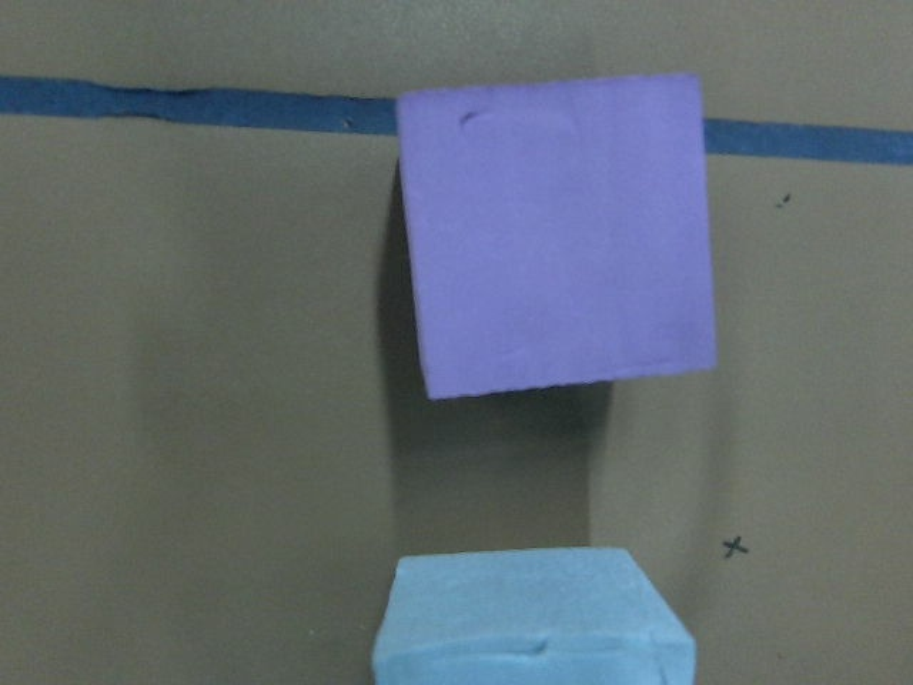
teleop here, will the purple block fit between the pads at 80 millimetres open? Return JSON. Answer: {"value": true}
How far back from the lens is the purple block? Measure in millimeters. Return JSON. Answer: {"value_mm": 128}
